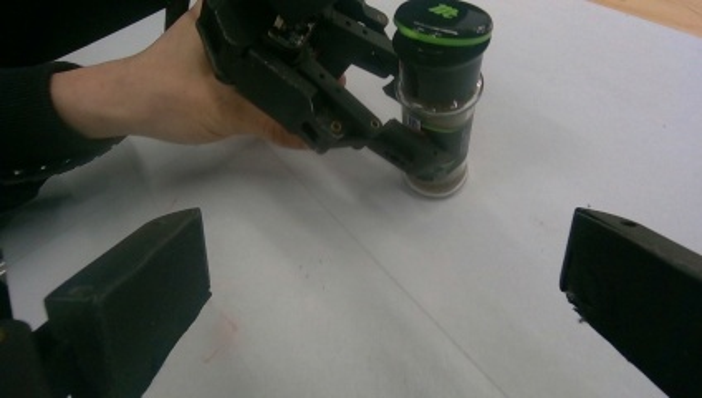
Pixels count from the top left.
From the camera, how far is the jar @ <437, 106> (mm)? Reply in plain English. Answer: The camera's distance to the jar @ <437, 106> comes out to 166 mm.
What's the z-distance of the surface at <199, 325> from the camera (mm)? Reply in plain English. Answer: The surface at <199, 325> lies at roughly 207 mm from the camera.
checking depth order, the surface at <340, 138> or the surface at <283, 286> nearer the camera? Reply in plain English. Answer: Looking at the surface at <340, 138> and the surface at <283, 286>, what sits nearer the lens is the surface at <340, 138>.
